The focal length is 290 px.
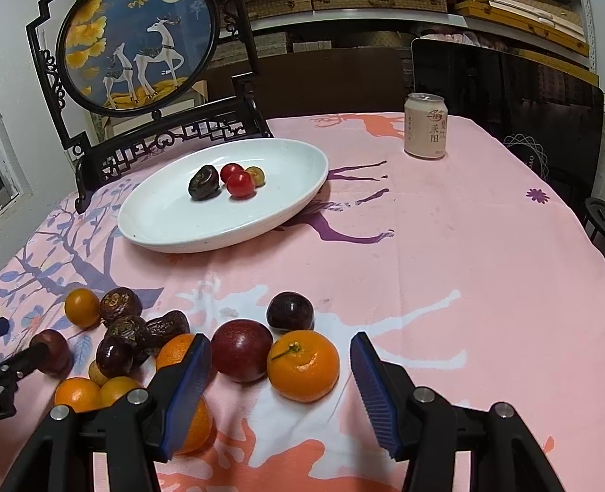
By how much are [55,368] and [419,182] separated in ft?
1.378

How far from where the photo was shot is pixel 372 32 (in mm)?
935

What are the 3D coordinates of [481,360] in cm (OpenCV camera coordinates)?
(11.7, 7.1, 15.1)

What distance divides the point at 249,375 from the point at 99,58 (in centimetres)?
55.8

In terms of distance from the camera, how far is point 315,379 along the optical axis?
0.138 m

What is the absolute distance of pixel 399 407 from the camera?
0.071 meters

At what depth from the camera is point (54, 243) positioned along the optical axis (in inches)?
14.10

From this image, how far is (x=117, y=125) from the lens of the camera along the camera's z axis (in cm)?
119.0

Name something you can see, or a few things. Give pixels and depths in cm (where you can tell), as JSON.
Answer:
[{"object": "can", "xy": [425, 125], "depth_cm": 35.4}, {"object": "plate", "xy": [174, 235]}]

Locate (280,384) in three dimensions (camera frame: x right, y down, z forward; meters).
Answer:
(-0.011, 0.073, 0.141)

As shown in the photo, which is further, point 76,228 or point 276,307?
point 76,228

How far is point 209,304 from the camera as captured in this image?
218 mm

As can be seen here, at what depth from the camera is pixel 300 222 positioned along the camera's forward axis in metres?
0.289

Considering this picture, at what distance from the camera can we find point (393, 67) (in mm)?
940

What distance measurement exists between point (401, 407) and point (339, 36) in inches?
51.38

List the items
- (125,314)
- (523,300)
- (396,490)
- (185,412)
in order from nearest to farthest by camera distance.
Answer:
(185,412) → (396,490) → (523,300) → (125,314)

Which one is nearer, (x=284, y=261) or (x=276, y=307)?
(x=276, y=307)

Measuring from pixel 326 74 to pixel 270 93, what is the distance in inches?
9.70
